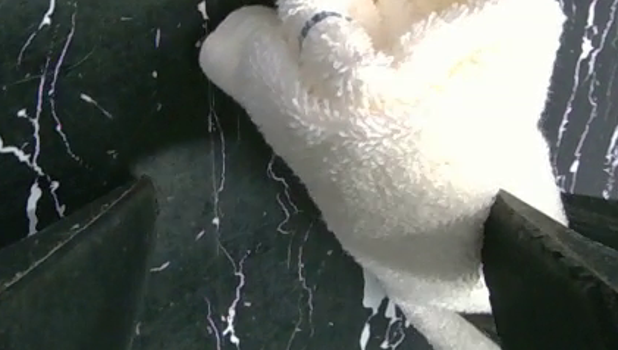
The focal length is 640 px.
Is the gap between the camera and the point at column 460, row 155 smaller than 20 centimeters?
A. Yes B. No
Answer: A.
Need the farther of the point at column 606, row 97 and the point at column 220, row 331 from the camera.
A. the point at column 606, row 97 B. the point at column 220, row 331
Answer: A.
what is distance of the point at column 309, row 8 to the camera
A. 12 centimeters B. 25 centimeters
Answer: A.
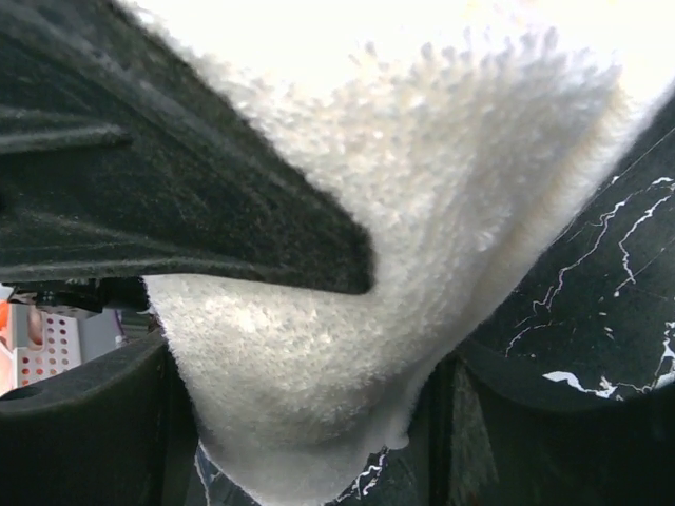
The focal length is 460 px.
Is the gap between the camera and the point at column 190, row 264 smaller than 4 centimeters?
A. No B. Yes
Answer: A.
Need the farther of the point at column 4, row 248 and the point at column 617, row 317 from the camera.
A. the point at column 4, row 248 B. the point at column 617, row 317
Answer: B.
what is distance of the point at column 174, row 440 to the camera
A. 17 centimeters B. 10 centimeters C. 48 centimeters D. 29 centimeters
Answer: B.
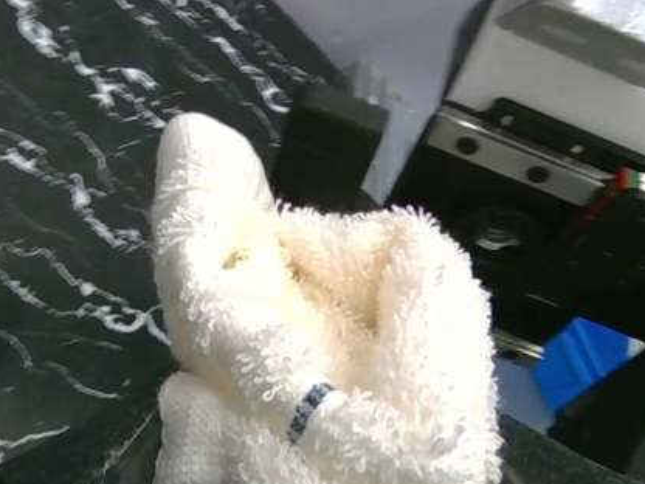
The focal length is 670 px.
Is the gap between the camera and the point at column 216, row 262 smaller than 20 centimeters?
A. Yes B. No
Answer: A.
Need the farther of the point at column 622, row 377 and the point at column 64, row 222 from the camera.
A. the point at column 64, row 222 B. the point at column 622, row 377
Answer: A.
what is distance of the point at column 382, row 38 to the camera
A. 40 centimeters B. 22 centimeters C. 74 centimeters D. 12 centimeters
Answer: C.
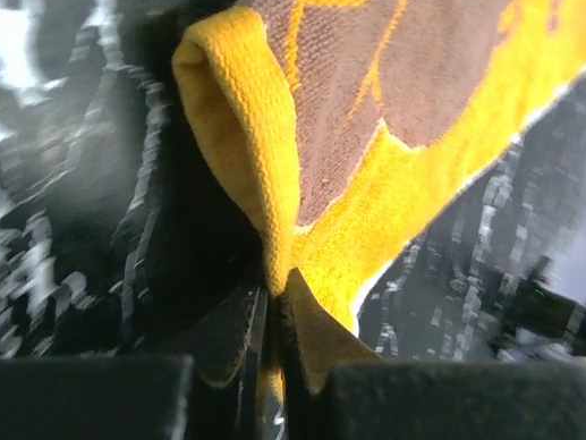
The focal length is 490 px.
Is the gap between the camera and the point at column 42, row 270 smaller than 7 centimeters?
A. Yes B. No
Answer: B.
Need the farther of the point at column 375, row 124 and the point at column 433, row 301 from the camera.
A. the point at column 375, row 124 B. the point at column 433, row 301
Answer: B.
what is distance of the point at column 357, row 197 to the camera
A. 12 centimeters B. 16 centimeters
Answer: B.
